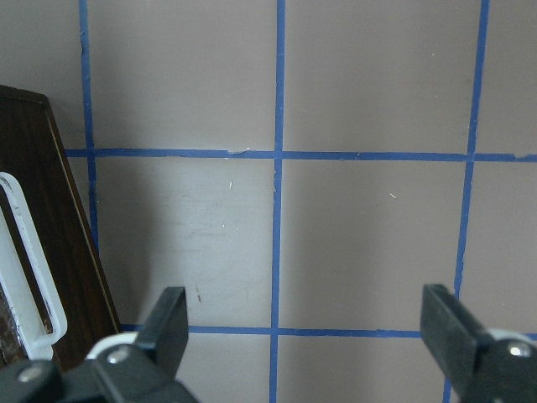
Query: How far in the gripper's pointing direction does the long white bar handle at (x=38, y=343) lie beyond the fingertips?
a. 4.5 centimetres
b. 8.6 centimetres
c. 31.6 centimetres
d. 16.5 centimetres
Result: d
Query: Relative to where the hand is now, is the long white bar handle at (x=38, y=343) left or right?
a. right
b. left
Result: b
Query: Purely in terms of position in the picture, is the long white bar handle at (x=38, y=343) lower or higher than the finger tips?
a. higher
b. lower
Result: b
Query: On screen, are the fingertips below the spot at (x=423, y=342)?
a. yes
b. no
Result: b
